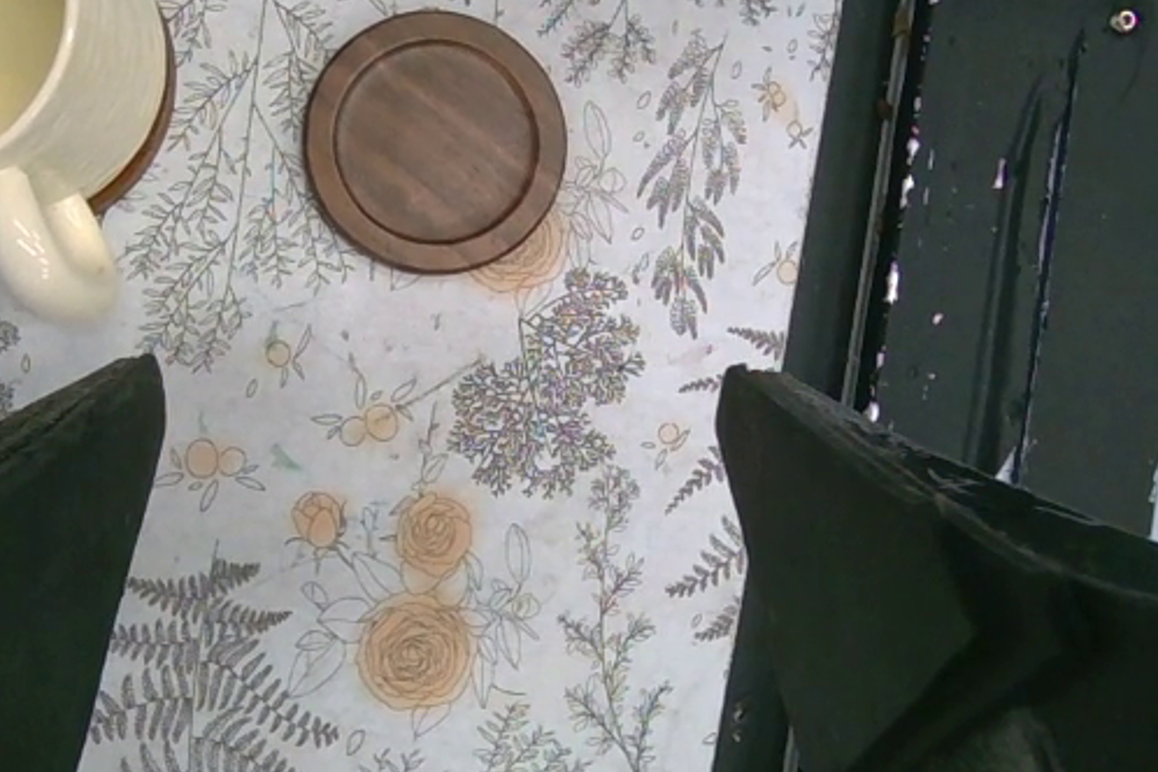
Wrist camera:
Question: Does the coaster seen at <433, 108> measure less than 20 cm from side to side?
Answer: Yep

